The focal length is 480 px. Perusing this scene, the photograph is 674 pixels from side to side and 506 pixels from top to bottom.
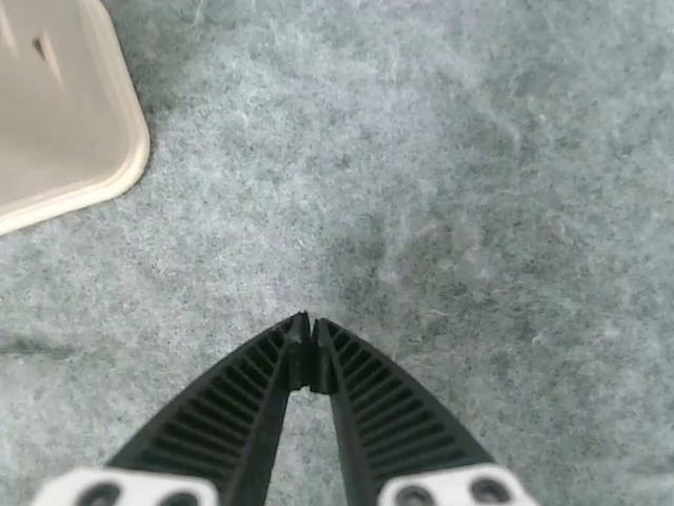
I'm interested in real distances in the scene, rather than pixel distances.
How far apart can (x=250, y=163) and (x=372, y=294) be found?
0.057m

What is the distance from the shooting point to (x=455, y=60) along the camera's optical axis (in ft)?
0.493

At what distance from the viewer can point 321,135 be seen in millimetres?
152

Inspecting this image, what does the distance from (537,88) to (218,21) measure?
10.3 cm

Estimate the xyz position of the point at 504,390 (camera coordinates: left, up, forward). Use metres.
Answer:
(-0.053, -0.044, 0.147)

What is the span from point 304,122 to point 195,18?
49 mm

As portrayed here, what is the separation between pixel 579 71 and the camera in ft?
0.487

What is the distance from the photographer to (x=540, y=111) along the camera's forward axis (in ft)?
0.487

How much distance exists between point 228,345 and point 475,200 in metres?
0.090

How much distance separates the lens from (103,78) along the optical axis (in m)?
0.139

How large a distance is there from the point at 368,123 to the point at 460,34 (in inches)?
1.58

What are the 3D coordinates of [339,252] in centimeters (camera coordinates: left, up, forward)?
(-0.2, -0.2, 15.0)

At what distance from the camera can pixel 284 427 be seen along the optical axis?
0.149 meters

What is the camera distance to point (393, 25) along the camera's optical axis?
5.96 inches

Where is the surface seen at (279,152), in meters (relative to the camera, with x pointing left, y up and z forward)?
(0.017, 0.030, 0.152)

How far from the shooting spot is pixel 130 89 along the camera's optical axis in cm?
15.2

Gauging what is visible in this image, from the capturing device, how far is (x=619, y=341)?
146 mm

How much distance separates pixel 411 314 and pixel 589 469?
7.0 centimetres
